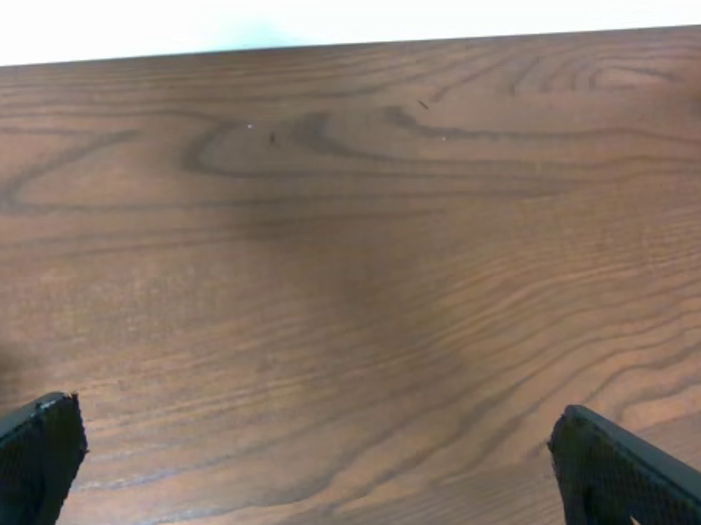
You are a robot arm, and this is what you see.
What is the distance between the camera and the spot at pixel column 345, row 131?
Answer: 401 mm
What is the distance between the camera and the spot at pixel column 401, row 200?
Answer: 396 mm
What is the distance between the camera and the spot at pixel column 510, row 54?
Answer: 465 mm
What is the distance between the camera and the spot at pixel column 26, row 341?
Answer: 303 mm
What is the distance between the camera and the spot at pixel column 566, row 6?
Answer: 454 mm
